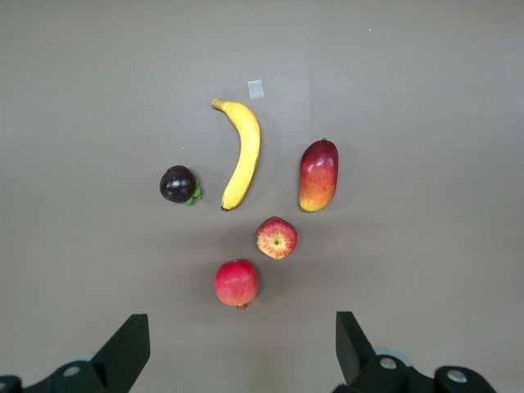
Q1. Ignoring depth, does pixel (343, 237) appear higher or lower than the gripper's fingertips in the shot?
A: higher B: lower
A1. A

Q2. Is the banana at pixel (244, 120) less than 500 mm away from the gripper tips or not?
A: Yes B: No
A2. A

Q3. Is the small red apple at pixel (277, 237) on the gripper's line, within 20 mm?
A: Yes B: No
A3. B

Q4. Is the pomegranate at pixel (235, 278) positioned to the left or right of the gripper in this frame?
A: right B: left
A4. B

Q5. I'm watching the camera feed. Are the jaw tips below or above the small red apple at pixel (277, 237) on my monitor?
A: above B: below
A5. B

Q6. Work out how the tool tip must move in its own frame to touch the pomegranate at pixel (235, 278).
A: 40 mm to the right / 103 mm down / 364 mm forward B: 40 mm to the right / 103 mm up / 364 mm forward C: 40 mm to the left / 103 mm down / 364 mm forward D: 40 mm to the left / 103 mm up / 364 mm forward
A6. C

